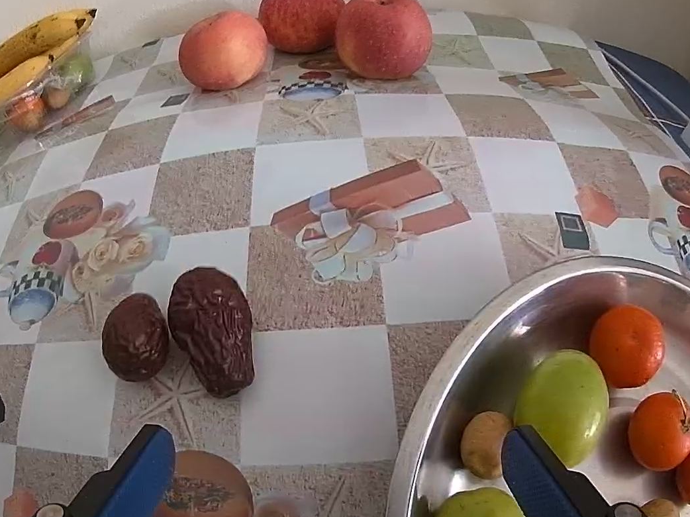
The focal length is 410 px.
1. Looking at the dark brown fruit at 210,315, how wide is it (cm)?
Approximately 3.3 cm.
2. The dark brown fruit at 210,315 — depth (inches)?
That's 6.3 in.
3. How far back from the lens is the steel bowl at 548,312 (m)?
It's roughly 0.161 m from the lens.
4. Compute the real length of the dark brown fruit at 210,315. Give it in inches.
Approximately 2.1 in.
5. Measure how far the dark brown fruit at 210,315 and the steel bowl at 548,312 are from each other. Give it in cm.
Roughly 14.4 cm in a straight line.
